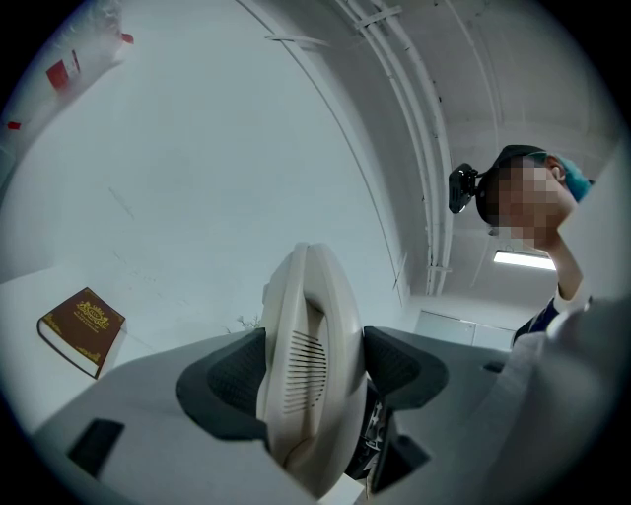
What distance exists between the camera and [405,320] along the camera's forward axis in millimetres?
2387

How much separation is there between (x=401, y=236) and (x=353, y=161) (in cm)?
128.3

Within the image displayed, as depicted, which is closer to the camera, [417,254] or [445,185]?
[445,185]

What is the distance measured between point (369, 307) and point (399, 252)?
0.921 meters

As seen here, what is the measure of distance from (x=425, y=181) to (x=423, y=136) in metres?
0.440

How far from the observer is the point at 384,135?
1.264 meters

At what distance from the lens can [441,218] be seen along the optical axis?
135.4 centimetres

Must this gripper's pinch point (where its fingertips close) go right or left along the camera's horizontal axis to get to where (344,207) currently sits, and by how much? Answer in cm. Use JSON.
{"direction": "right", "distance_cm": 18.0}

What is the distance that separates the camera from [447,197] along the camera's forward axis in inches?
44.93

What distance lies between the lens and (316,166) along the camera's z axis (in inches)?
26.86

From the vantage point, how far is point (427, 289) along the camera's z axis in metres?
2.269

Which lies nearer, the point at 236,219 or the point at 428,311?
the point at 236,219

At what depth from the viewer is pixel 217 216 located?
0.419 meters

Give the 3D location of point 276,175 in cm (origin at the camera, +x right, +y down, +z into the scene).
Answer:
(-14.6, -31.7, 54.3)

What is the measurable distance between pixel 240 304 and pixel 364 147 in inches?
52.92

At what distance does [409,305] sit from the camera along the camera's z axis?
97.67 inches

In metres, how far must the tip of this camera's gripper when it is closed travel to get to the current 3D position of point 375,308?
1.459

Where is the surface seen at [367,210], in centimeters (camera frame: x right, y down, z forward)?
(40.6, -33.1, 105.8)

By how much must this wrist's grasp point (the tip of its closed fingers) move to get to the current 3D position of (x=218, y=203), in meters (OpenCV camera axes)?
(-0.312, -0.217, 0.306)

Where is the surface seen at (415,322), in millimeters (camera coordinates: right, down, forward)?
(1869, 1237, 2273)

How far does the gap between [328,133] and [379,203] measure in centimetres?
72.1

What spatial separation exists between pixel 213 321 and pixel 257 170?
562mm

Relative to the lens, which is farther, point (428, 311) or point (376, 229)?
point (428, 311)

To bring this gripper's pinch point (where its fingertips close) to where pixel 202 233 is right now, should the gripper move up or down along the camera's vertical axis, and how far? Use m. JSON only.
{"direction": "up", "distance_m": 0.119}

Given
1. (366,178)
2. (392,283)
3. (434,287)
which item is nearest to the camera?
(366,178)

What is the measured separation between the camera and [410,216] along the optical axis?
1.953m

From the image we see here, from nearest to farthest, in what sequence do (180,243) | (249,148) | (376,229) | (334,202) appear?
(180,243) < (249,148) < (334,202) < (376,229)
